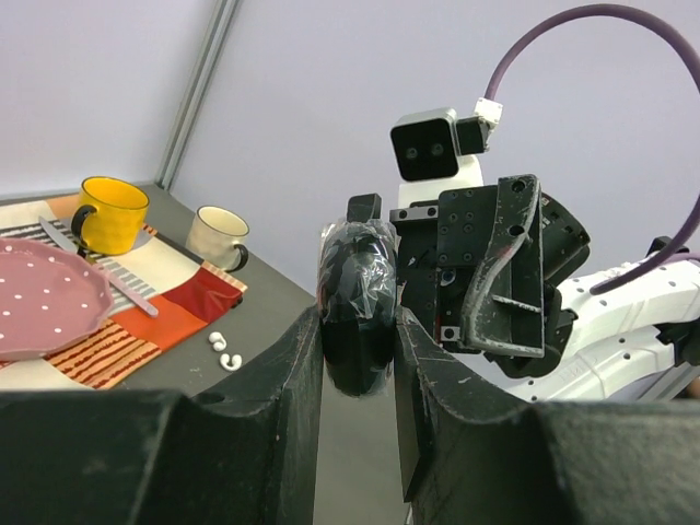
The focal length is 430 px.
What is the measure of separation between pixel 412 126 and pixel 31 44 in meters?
0.578

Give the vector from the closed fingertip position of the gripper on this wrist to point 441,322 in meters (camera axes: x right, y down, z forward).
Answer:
(0.051, 0.016, 0.109)

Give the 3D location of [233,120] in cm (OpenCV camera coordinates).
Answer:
(-24.7, -28.8, 86.2)

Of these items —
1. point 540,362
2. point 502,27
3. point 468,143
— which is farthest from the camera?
point 502,27

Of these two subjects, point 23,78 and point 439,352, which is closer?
point 439,352

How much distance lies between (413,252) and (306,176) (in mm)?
595

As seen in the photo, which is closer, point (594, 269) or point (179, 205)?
point (594, 269)

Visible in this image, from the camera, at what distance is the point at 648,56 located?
24.24 inches

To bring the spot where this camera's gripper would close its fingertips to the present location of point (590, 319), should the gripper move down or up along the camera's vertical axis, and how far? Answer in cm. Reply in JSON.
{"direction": "down", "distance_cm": 3.1}

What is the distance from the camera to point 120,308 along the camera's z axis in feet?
1.788

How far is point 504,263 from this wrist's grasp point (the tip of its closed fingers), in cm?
9.1

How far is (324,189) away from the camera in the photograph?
831 mm

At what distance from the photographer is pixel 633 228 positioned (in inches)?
26.71

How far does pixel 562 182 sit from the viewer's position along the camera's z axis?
2.280 ft

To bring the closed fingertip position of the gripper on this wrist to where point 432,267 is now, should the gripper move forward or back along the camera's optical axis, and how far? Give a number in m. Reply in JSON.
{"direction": "forward", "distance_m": 0.119}

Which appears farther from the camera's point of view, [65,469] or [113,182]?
[113,182]

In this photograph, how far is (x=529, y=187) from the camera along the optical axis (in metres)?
0.231

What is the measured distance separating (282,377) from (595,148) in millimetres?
730

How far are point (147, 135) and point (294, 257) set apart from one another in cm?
37.7

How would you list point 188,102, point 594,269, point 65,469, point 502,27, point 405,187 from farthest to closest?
point 188,102 > point 594,269 > point 502,27 > point 405,187 > point 65,469

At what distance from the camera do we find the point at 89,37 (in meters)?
0.619

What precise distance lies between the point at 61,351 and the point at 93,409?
52.1 cm

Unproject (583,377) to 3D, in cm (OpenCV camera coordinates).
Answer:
(25.1, 12.6, 46.7)

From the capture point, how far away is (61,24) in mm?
577

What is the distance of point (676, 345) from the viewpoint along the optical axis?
45.3 centimetres

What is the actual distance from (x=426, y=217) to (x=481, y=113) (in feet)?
0.244

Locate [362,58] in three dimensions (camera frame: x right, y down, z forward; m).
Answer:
(0.012, -0.361, 0.750)
